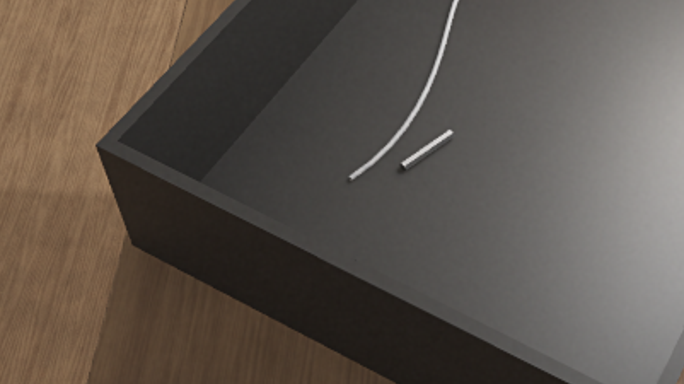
**Question:** From the spot at x=178, y=253, how far is the spot at x=115, y=232? Measure in cm.
**Answer:** The segment joining the spot at x=178, y=253 and the spot at x=115, y=232 has a length of 109.0 cm.

**Question:** How far away does the spot at x=667, y=376 sit from the point where this was shot? Measure in cm.
**Answer:** The spot at x=667, y=376 appears at a camera distance of 61.9 cm.

**Question:** Depth to the spot at x=115, y=232, please. Measure in cm.
**Answer:** The depth of the spot at x=115, y=232 is 185.6 cm.

